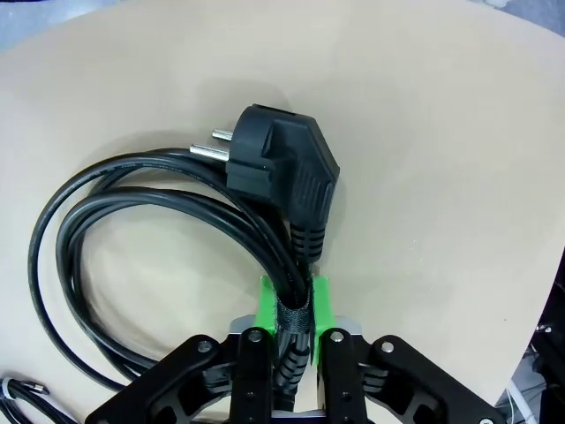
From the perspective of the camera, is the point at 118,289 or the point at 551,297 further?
the point at 551,297

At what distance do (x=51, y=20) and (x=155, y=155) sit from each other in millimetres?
100

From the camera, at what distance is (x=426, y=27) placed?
11.3 centimetres

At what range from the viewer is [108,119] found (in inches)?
5.06

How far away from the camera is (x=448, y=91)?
0.12 meters

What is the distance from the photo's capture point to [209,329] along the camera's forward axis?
0.547ft

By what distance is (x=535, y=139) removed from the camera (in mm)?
128

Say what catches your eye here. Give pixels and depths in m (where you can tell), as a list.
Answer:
- power cable [265, 243]
- plug [274, 163]: 0.113 m

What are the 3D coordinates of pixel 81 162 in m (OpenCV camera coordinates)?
(-0.100, -0.027, 0.135)

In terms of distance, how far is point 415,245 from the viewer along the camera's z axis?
0.486 ft

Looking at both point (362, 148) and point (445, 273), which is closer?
point (362, 148)

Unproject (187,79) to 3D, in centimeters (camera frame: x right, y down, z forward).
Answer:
(-4.1, -5.8, 12.3)

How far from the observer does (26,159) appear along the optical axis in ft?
0.44

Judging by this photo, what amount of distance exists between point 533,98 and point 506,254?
0.289 ft

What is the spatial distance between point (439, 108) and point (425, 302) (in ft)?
0.34

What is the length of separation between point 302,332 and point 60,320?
165 mm

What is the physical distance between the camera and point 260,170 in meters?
0.11
